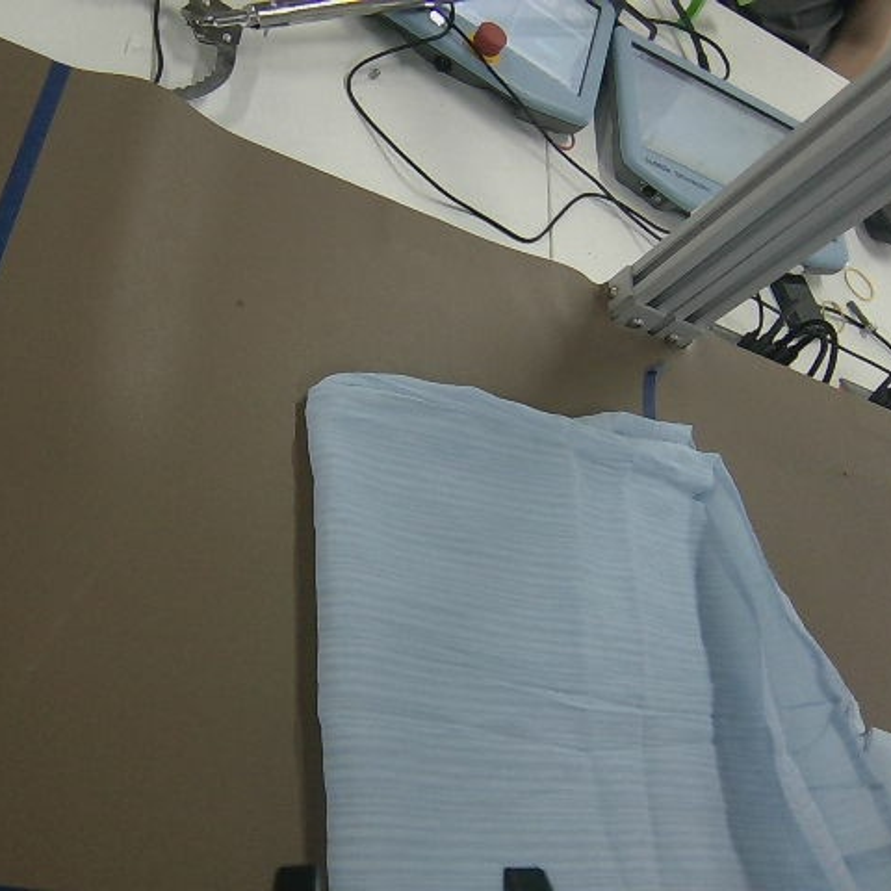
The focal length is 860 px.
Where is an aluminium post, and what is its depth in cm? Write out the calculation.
Position in the image: (776, 205)
Edges: (771, 151), (843, 234)
Size in pixels = sqrt((843 - 771)**2 + (234 - 151)**2) = 110 px
Physical size ~ 6.3 cm
Distance = focal length * physical size / size in pixels = 860 * 6.3 / 110 = 49.3 cm
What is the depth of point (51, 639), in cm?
34.5
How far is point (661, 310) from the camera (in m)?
0.566
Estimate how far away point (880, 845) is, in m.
0.488
